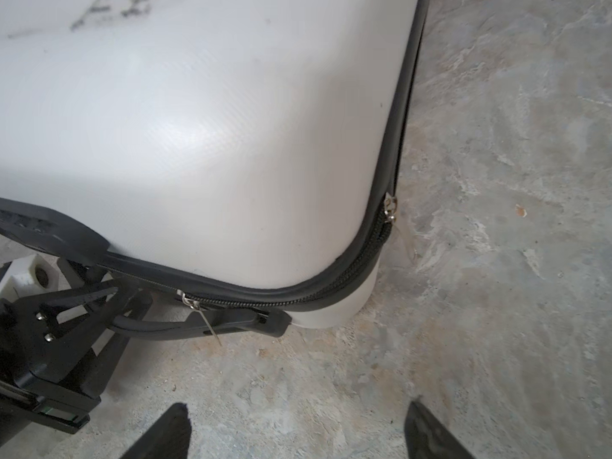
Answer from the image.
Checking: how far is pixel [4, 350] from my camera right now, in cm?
Roughly 16.8 centimetres from the viewpoint.
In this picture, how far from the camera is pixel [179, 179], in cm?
It's about 8.0 centimetres away.
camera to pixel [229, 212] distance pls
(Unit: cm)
The depth is 8.6 centimetres.
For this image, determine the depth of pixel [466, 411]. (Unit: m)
Maybe 0.192 metres.
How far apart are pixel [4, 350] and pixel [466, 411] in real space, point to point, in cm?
The distance is about 30.7 centimetres.
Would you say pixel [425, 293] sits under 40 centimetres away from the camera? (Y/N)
Y
